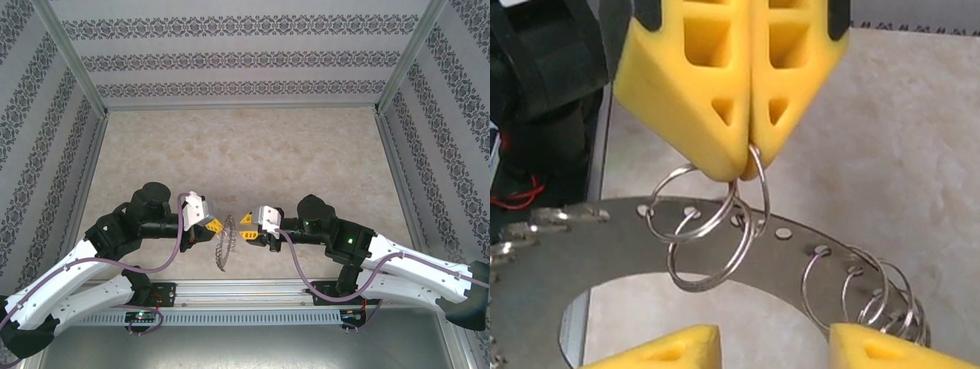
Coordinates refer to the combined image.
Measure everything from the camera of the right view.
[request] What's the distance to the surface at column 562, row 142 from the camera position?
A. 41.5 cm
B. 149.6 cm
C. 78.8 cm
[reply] A.
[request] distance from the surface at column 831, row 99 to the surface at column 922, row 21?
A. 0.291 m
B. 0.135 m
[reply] A.
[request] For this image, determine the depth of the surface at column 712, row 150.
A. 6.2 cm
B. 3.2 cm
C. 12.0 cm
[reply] C.
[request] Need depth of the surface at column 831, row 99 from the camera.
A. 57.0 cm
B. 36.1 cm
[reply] A.
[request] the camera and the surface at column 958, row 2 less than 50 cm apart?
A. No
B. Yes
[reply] A.
